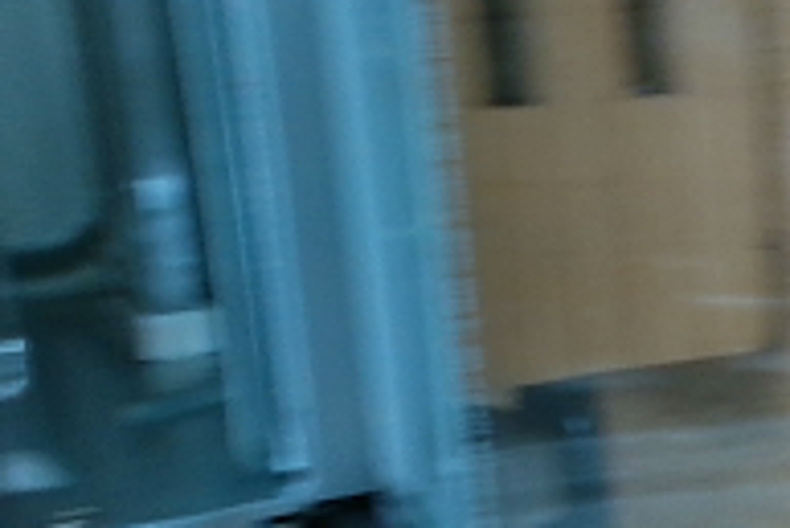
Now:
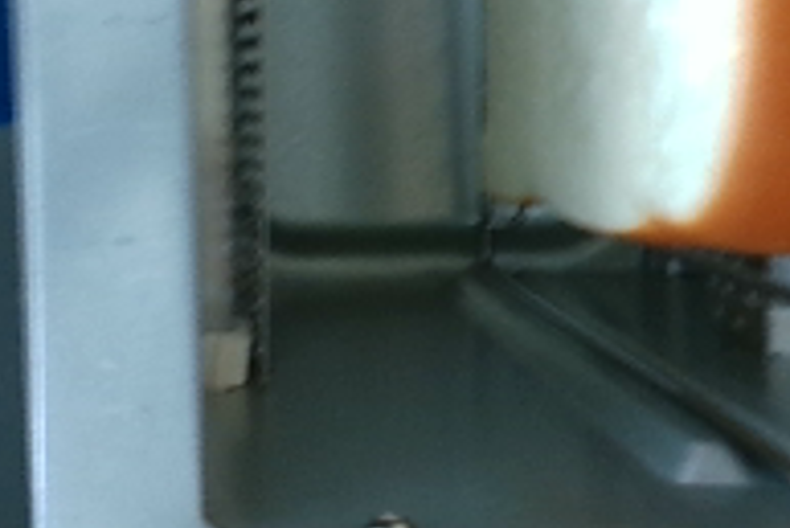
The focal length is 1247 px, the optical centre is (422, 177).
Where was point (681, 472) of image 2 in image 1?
out of view
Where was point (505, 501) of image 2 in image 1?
out of view
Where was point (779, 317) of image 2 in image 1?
[138, 329]
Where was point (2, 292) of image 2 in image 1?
out of view
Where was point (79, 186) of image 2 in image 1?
out of view
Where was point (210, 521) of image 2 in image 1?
out of view
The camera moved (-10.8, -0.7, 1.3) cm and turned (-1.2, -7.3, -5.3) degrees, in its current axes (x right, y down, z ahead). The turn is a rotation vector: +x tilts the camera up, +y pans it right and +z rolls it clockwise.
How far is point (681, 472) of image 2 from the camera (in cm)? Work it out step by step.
In image 1: out of view, so can't triangulate
Depth ≈ 19.8 cm
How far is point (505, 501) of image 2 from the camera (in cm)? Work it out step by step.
In image 1: out of view, so can't triangulate
Depth ≈ 18.6 cm
